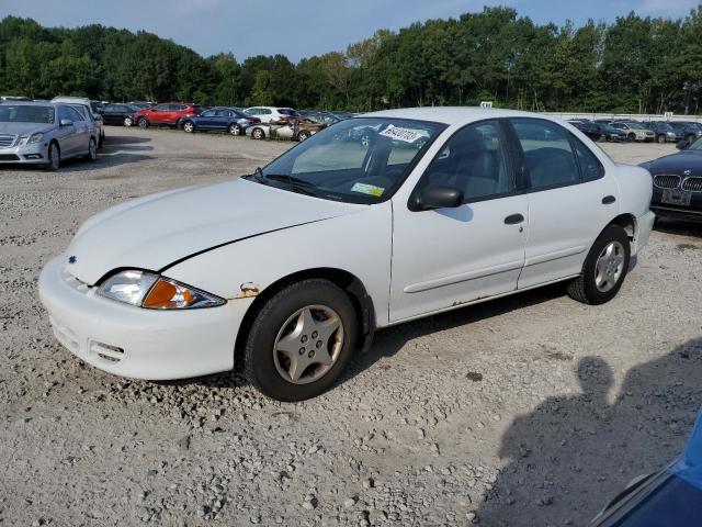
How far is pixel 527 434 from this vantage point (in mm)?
3258

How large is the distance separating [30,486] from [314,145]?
290 centimetres

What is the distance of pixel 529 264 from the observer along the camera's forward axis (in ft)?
14.5

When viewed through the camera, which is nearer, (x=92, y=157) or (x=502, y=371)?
(x=502, y=371)

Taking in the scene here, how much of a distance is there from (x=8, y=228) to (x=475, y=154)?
19.7 ft

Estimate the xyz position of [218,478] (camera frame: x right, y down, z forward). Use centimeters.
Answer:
(-61, 98, 283)

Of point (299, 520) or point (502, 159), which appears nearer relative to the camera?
point (299, 520)

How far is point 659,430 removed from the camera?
329cm

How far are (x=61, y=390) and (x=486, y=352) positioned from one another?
2.68 m

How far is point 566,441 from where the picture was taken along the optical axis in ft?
10.4

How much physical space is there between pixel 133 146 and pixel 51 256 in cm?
1614

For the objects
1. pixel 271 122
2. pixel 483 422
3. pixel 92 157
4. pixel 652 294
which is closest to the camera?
pixel 483 422

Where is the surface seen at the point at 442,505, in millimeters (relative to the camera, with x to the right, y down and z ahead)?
(399, 1055, 2684)

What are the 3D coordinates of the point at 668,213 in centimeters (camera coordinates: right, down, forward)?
(412, -65, 798)

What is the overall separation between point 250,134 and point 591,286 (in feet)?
90.5

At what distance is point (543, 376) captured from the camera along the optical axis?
12.8 ft

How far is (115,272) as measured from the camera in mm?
3189

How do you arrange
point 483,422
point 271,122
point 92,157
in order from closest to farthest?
point 483,422
point 92,157
point 271,122

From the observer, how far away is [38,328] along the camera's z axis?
4332 mm

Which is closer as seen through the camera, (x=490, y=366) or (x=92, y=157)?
(x=490, y=366)

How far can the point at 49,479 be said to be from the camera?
277 centimetres

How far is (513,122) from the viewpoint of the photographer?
4.48m

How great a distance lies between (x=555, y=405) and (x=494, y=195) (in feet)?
4.72
